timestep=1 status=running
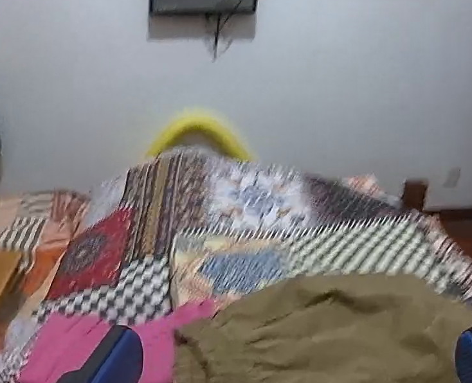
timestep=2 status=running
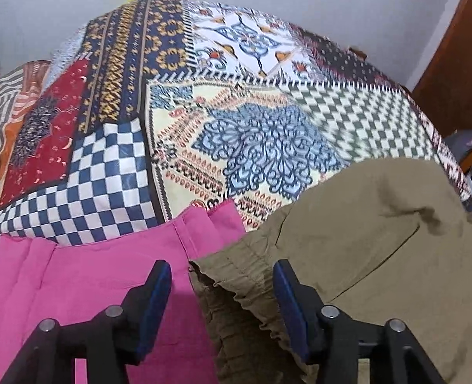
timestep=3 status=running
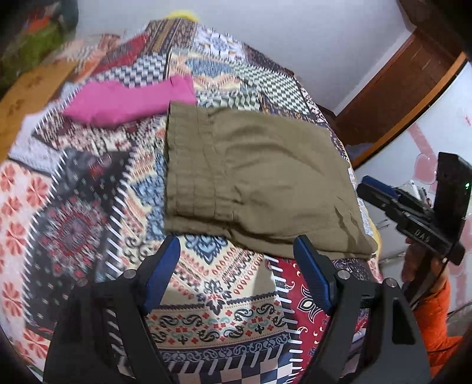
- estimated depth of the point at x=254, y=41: 3.8 ft.
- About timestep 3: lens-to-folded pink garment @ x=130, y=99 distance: 0.8 ft.
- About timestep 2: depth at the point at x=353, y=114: 1.0 ft.
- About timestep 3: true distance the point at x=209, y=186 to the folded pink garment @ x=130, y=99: 0.8 ft.
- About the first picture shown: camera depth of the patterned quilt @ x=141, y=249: 2.1 ft.
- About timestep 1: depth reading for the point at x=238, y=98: 5.1 ft.
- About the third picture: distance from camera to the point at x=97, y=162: 0.6 ft.
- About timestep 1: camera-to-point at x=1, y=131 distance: 4.9 ft.
